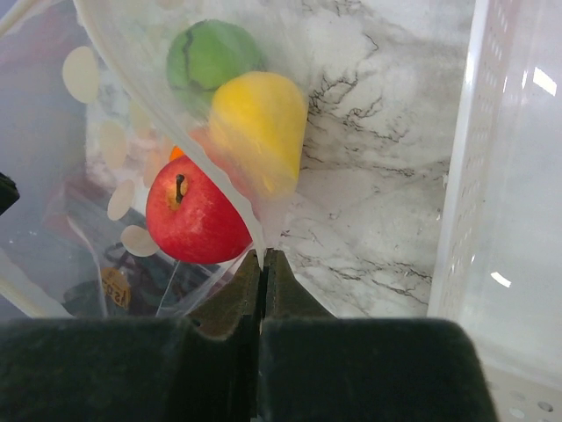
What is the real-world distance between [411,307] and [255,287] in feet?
0.707

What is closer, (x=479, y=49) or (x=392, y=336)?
(x=392, y=336)

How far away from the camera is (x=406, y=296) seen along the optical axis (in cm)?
27.8

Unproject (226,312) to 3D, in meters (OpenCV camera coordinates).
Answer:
(-0.014, 0.024, 0.082)

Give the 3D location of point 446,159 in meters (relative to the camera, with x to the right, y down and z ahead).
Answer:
(0.114, -0.038, 0.241)

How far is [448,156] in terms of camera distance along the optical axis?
0.239 metres

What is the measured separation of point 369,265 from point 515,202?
0.380 ft

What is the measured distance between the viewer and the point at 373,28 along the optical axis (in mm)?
250

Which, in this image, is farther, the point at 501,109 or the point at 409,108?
the point at 409,108

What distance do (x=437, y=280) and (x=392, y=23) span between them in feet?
0.595

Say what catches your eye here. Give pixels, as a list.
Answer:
- zip-top bag (115, 115)

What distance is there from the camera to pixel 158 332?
3.3 centimetres

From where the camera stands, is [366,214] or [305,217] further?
[305,217]

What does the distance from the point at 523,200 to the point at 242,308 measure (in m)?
0.214

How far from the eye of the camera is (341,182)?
0.290 meters

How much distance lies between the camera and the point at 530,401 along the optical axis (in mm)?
210

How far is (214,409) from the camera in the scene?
0.053 m

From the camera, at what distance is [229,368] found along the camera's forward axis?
0.162 ft
